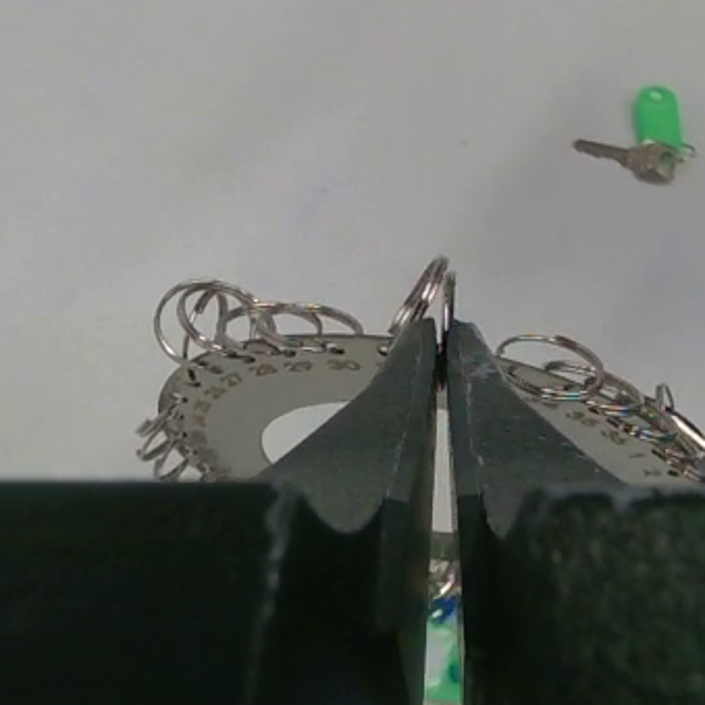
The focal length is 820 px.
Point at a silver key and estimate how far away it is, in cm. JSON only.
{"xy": [649, 161], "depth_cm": 41.7}
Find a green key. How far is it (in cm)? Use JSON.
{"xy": [656, 102], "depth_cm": 43.5}
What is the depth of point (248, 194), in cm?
39.8
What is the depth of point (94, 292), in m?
0.36
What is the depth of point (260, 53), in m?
0.46
